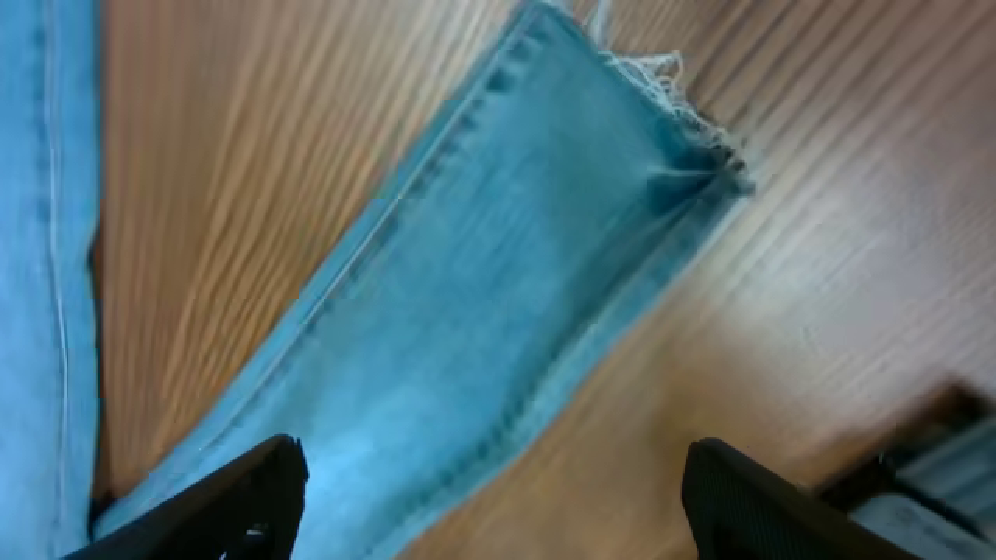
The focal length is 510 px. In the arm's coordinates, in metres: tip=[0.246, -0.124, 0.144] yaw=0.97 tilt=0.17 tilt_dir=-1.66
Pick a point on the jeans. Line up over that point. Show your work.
Jeans: at (562, 192)
Going straight down, the gripper lands at: (546, 190)
Error right in the image ≈ 0.008 m
Error up in the image ≈ -0.001 m
Image right, in the arm's axes = (cos(yaw), sin(yaw)) = (cos(0.97), sin(0.97)) = (0.565, 0.825)
Image up, in the arm's axes = (-sin(yaw), cos(yaw)) = (-0.825, 0.565)
Move = error right · image right + error up · image up = 0.008 · (0.565, 0.825) + (-0.001) · (-0.825, 0.565) = (0.005, 0.006) m
Target = tip + move = (0.246, -0.124) + (0.005, 0.006) = (0.251, -0.118) m
Length of the move = √(0.005² + 0.006²) = 0.008 m
Lined up before the move (within 0.02 m)? 0.008 < 0.02, so yes
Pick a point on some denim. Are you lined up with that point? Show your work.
Denim: at (50, 145)
Going straight down, the gripper lands at: (546, 190)
Error right in the image ≈ -0.259 m
Error up in the image ≈ 0.009 m
Image right, in the arm's axes = (cos(yaw), sin(yaw)) = (cos(0.97), sin(0.97)) = (0.565, 0.825)
Image up, in the arm's axes = (-sin(yaw), cos(yaw)) = (-0.825, 0.565)
Move = error right · image right + error up · image up = -0.259 · (0.565, 0.825) + 0.009 · (-0.825, 0.565) = (-0.154, -0.209) m
Target = tip + move = (0.246, -0.124) + (-0.154, -0.209) = (0.092, -0.333) m
Length of the move = √((-0.154)² + (-0.209)²) = 0.260 m
Lined up (within 0.02 m)? 0.260 ≥ 0.02, so no
